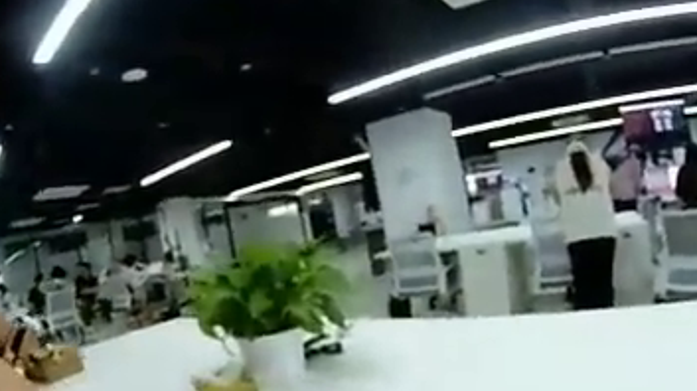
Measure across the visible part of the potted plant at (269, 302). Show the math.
Physical size ≈ 27.8 cm
Endpoints: (234, 338), (322, 250)
Apparent size = √((322 − 234)² + (338 − 250)²) = 124 px
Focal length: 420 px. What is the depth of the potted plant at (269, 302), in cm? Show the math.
Depth = focal length × physical size / apparent size = 420 × 27.8 / 124 = 94.2 cm
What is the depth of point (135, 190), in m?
5.715
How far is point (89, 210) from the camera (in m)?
5.589
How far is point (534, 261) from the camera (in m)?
2.930
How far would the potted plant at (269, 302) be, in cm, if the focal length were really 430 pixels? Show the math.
Depth = focal length × physical size / apparent size = 430 × 27.8 / 124 = 96.4 cm
